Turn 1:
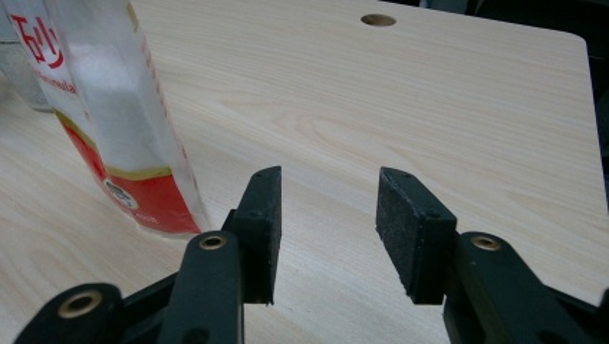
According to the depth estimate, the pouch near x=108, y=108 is one hundred seventeen millimetres from the camera.
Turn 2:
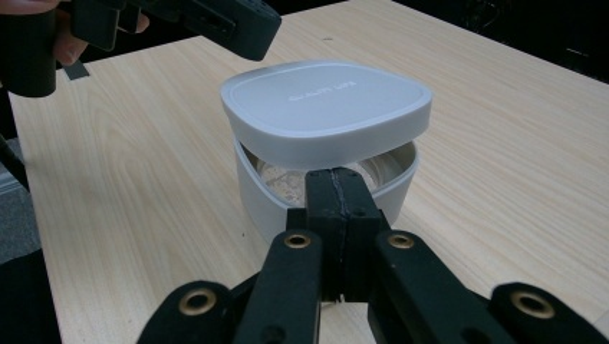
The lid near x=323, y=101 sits one hundred twenty-four millimetres from the camera.
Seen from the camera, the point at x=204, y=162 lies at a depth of two hundred sixty-nine millimetres.
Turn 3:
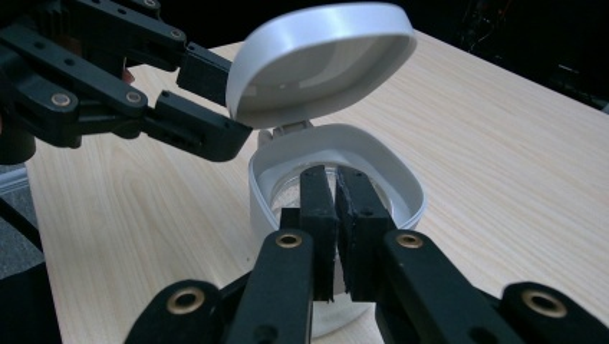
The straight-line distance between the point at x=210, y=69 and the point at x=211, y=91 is twelve millimetres.
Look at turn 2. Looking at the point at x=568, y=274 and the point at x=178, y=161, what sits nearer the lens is the point at x=568, y=274.
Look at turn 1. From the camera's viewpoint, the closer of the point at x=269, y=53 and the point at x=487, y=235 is the point at x=487, y=235.
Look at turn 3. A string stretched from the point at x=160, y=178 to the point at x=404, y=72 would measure three hundred forty-seven millimetres.
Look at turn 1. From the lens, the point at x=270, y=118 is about two hundred seventy-two millimetres away.
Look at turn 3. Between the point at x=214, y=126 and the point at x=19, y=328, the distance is two hundred sixty-seven millimetres.
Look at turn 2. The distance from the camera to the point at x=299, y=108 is one hundred eighteen millimetres.
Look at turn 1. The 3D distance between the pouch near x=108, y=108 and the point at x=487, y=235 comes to one hundred thirty-one millimetres.
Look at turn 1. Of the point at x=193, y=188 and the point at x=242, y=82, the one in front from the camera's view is the point at x=193, y=188.
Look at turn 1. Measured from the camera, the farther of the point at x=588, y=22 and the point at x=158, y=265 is the point at x=588, y=22.
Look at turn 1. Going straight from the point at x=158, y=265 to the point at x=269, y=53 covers two hundred sixty-nine millimetres.
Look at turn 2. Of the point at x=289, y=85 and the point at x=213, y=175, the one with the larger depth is the point at x=213, y=175.
